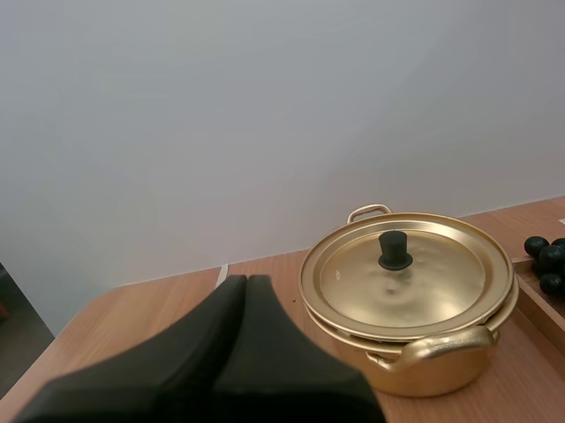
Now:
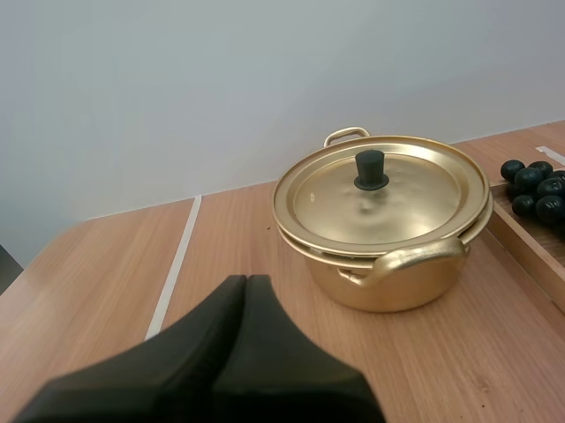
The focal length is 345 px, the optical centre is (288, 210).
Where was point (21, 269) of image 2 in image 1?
[53, 337]
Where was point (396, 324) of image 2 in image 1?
[428, 411]
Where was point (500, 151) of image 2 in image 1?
[522, 223]
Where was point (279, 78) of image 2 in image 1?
[304, 157]
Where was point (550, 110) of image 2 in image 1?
out of view
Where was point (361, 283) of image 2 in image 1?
[390, 368]
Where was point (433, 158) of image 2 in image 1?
[455, 236]
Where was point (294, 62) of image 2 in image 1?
[317, 142]
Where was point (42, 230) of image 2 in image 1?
[75, 296]
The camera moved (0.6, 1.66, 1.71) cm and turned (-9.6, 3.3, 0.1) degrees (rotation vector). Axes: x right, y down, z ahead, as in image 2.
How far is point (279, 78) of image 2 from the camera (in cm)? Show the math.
Match in image 1: (304, 157)
Lens distortion: small
Corrected for the turn = (304, 157) rotated by (9.6, -3.3, -0.1) degrees = (284, 96)
Shift in y = 96 − 78 = 18 px
Pixels from centre = 96 − 210 = -114 px
Depth = (focal length × move down − pixels from centre × move ahead) ÷ shift = (345 × 1.66 − (-114) × 1.71) ÷ 18 = (572.7 − (-194.94)) ÷ 18 = 767.64 ÷ 18 = 42.6 cm
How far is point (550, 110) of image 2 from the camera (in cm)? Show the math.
Match in image 1: out of view, so can't triangulate
Depth by eye ≈ 46.0 cm
